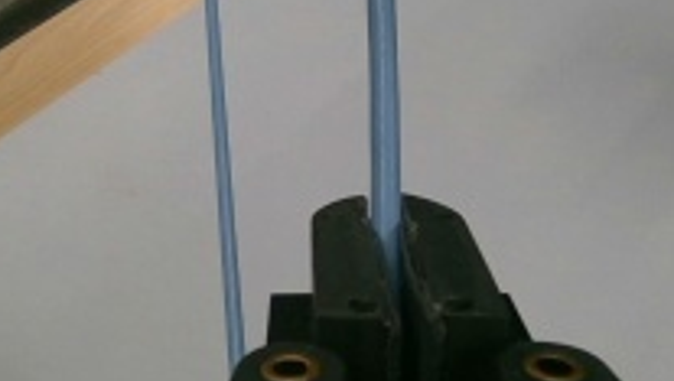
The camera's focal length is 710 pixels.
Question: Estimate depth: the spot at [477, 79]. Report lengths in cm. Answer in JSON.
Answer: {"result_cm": 44.9}

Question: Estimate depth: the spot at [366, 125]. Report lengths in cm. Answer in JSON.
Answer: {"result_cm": 42.7}

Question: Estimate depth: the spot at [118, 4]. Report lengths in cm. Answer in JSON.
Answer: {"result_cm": 52.3}

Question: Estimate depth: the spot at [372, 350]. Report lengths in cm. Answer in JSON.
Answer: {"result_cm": 7.7}

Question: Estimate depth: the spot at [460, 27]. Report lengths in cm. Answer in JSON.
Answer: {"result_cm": 47.9}

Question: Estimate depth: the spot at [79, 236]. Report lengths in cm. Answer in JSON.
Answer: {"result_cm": 37.8}

